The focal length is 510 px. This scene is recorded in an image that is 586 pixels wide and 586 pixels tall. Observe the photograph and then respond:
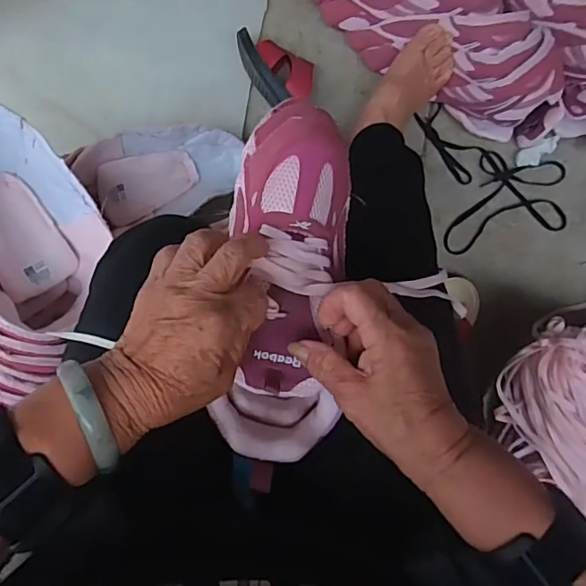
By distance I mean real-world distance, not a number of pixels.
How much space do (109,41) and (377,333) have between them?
0.671 m

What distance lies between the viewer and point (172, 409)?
297 millimetres

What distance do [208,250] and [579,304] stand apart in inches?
26.85

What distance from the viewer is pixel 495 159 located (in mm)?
789

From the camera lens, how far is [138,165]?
25.46 inches

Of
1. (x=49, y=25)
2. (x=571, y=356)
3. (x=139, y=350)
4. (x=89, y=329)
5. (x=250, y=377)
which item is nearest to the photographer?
(x=139, y=350)

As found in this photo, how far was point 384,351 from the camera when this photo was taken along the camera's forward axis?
309 millimetres

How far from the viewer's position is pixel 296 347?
1.147 feet

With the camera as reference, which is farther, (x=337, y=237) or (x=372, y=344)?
(x=337, y=237)

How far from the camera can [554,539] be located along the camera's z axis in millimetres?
288

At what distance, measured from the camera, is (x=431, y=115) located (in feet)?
2.562

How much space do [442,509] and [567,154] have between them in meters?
0.681

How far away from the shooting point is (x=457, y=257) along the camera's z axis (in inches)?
31.43

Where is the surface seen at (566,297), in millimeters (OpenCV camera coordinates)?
(405, -1, 811)

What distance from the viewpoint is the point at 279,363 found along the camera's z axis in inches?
14.65

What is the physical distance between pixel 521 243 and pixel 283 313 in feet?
1.842

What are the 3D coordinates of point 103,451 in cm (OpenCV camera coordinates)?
(-10.2, 8.2, 27.7)

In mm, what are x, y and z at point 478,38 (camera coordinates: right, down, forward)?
(237, -332, 649)

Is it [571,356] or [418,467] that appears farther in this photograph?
[571,356]

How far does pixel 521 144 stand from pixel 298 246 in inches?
21.96

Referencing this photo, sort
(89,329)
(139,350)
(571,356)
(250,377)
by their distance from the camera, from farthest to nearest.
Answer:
(571,356)
(89,329)
(250,377)
(139,350)

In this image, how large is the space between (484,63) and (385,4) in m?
0.157
